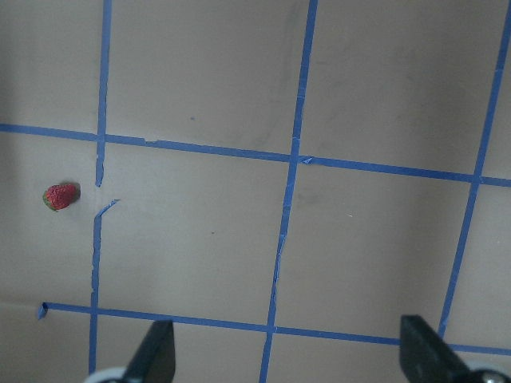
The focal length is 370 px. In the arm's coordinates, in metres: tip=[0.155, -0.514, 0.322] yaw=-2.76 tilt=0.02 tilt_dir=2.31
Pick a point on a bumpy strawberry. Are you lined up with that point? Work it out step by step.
Bumpy strawberry: pixel (59, 195)
Going straight down, the gripper lands at: (267, 207)
Gap right in the picture ≈ -0.256 m
Gap up in the picture ≈ 0.026 m
Picture right, in the arm's axes = (cos(yaw), sin(yaw)) = (cos(-2.76), sin(-2.76)) = (-0.928, -0.372)
Picture up, in the arm's axes = (-sin(yaw), cos(yaw)) = (0.372, -0.928)
Move = gap right × picture right + gap up × picture up = -0.256 × (-0.928, -0.372) + 0.026 × (0.372, -0.928) = (0.247, 0.071) m
New position = tip + move = (0.155, -0.514) + (0.247, 0.071) = (0.402, -0.443) m
Length of the move = √(0.247² + 0.071²) = 0.257 m
Lined up (within 0.02 m)? 0.257 ≥ 0.02, so no
